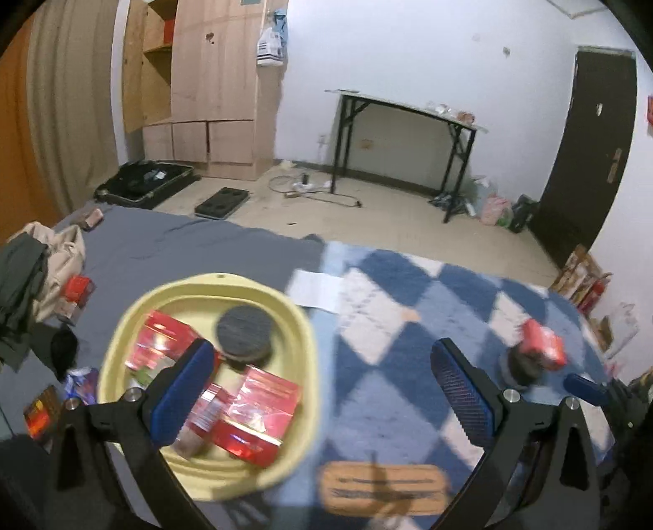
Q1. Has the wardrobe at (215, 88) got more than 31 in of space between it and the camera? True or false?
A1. True

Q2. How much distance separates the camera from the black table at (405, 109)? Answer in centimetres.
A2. Approx. 128.7 cm

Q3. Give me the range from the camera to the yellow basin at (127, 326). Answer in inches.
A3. Approx. 9.8 in

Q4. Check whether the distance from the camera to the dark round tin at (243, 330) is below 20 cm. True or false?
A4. False

